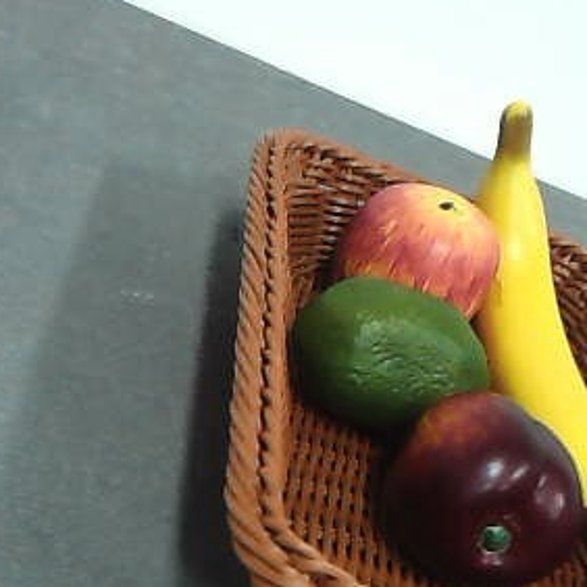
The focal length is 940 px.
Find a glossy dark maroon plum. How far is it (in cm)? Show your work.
Position in the image: (483, 492)
Edges: (416, 426), (546, 572)
Span in the image = √((546 - 416)² + (572 - 426)²) = 195 px
Physical span ≈ 6.3 cm
Distance from the camera = focal length · physical span / span in the image = 940 · 6.3 / 195 = 30.4 cm
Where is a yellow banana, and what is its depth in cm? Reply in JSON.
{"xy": [536, 327], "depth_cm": 41.1}
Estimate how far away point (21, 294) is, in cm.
36.9
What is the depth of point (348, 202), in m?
0.454
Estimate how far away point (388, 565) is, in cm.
32.2
